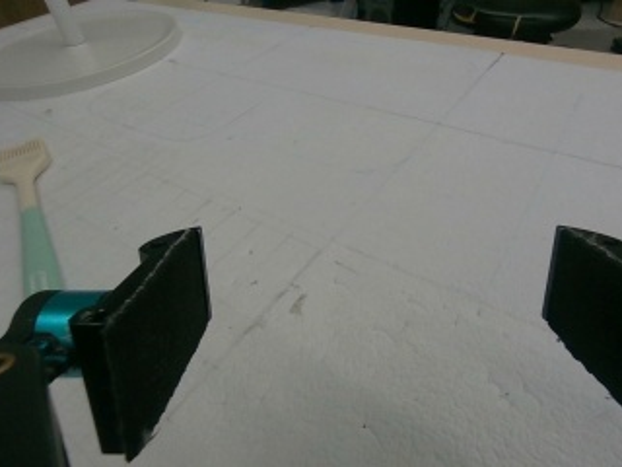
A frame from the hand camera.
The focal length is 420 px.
**Question:** Which is further off, the spot at pixel (446, 185) or the spot at pixel (257, 327)? Reply in plain English.
**Answer:** I'd go with the spot at pixel (446, 185).

**Question:** So how far away from us is the spot at pixel (430, 80) in this picture in inches? Reply in plain English.
**Answer:** The camera is 12.6 inches from the spot at pixel (430, 80).

**Question:** Please determine how far apart the spot at pixel (18, 325) and the spot at pixel (586, 285) are. Report lengths in inches. Reply in plain English.
**Answer:** roughly 4.2 inches

**Question:** how about the spot at pixel (18, 325), is it farther than 4.7 inches from the camera
**Answer:** No.

